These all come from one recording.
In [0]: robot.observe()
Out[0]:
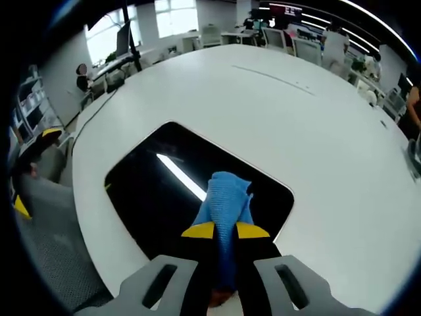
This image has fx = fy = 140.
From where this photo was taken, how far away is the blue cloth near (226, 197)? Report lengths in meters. ~0.109 meters
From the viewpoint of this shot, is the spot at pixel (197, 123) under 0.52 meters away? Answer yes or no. Yes
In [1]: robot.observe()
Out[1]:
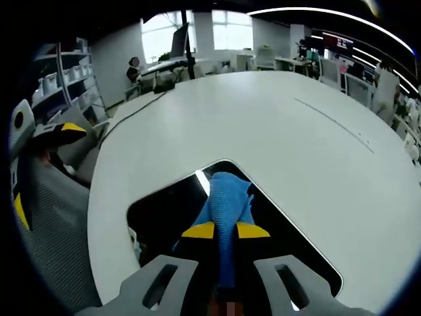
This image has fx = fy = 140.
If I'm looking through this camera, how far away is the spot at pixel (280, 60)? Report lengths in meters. ~2.592 meters
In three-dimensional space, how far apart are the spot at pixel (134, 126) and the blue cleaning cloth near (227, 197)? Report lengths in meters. ~0.316 meters
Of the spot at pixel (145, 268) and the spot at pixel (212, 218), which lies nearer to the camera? The spot at pixel (145, 268)
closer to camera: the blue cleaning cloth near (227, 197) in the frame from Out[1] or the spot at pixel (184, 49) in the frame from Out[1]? The blue cleaning cloth near (227, 197) in the frame from Out[1]
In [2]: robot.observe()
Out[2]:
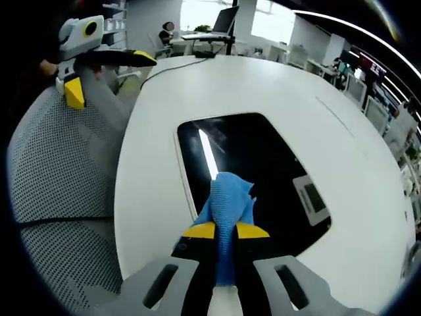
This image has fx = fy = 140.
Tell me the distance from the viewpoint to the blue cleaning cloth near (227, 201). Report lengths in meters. ~0.108 meters
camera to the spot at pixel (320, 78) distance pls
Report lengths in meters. ~0.718 meters
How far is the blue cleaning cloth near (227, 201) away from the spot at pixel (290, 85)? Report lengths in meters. ~0.478 meters
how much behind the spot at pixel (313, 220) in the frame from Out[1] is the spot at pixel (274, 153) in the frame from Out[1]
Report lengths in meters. ~0.076 meters
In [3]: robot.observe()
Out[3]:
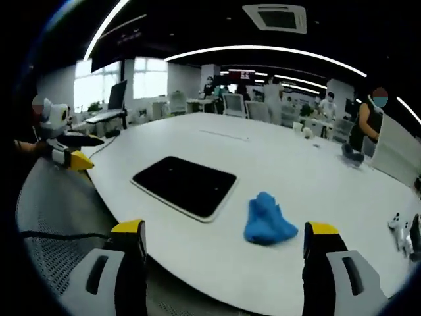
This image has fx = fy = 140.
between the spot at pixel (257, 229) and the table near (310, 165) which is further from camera The table near (310, 165)
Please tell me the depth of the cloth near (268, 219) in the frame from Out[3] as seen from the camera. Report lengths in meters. ~0.199 meters
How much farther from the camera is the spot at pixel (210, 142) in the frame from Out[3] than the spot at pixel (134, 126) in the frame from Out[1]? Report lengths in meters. 0.260 meters
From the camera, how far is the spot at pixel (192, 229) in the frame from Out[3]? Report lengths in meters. ~0.198 meters
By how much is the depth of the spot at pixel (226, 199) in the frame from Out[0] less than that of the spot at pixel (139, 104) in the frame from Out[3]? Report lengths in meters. 4.167 meters
